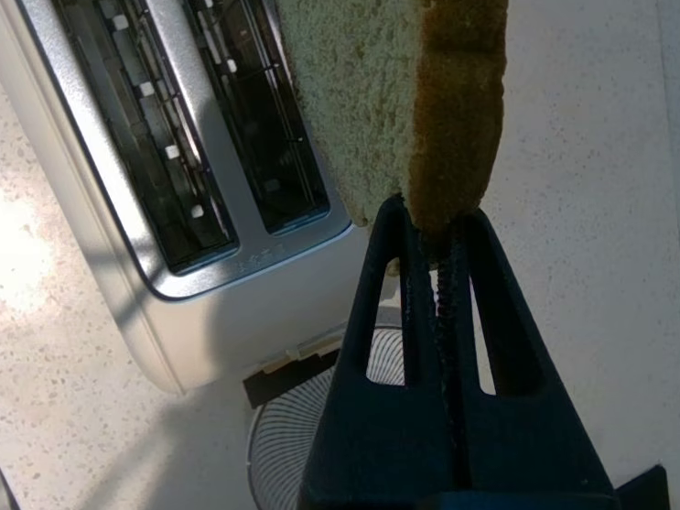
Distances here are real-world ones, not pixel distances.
Query: distance from the spot at 294,145 to the spot at 140,136?
Result: 5.9 centimetres
Query: Now find how far the spot at 179,433 is from the spot at 221,279.
Result: 22.0 centimetres
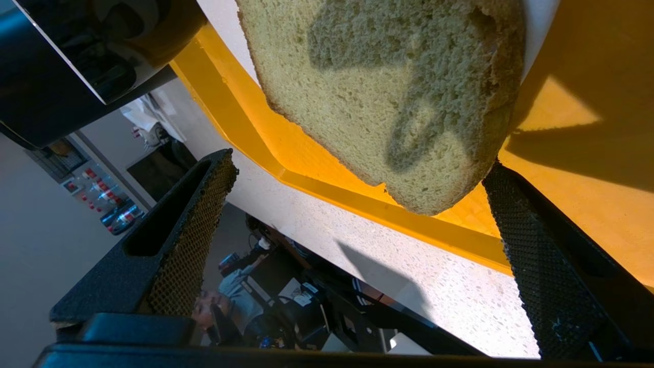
Query: distance from the bread located at 388,92 to the spot at 256,38?
Result: 9.2 centimetres
Query: Now find how far the spot at 75,146 is from the spot at 600,317.
Result: 204.1 centimetres
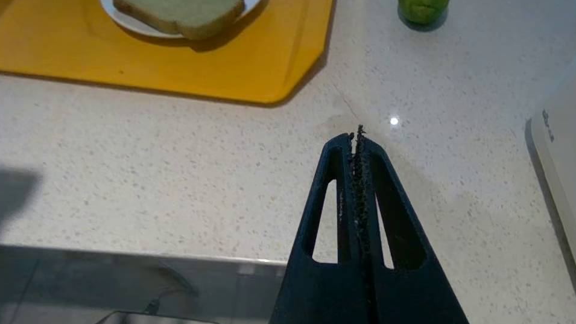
Query: distance from the yellow tray located at 107,58 to the spot at 347,64?
Result: 26.9 centimetres
Query: Now find how far the spot at 139,174 is from the spot at 388,23.
Result: 33.5 centimetres
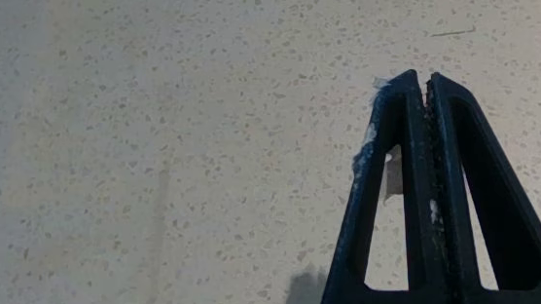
Query: distance from the spot at 99,259 to the spot at 249,19?
Result: 15.4 centimetres
Query: Now find how far the spot at 332,199 is from the spot at 355,42.
Result: 9.6 centimetres
